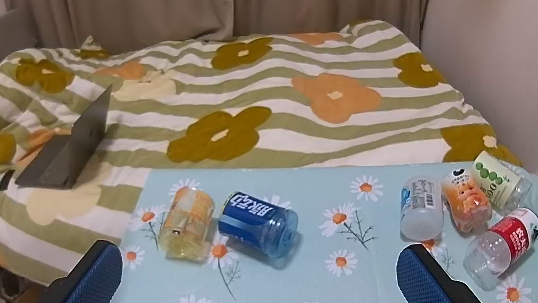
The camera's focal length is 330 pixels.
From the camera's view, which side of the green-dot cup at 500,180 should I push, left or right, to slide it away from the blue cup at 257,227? left
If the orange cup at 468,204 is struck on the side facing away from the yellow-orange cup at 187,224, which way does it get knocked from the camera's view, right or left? left
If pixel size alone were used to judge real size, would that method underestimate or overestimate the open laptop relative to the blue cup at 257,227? underestimate
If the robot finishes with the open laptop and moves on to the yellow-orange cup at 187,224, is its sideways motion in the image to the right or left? right
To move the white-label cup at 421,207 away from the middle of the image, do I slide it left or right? right
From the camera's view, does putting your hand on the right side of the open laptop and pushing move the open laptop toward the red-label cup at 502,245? no
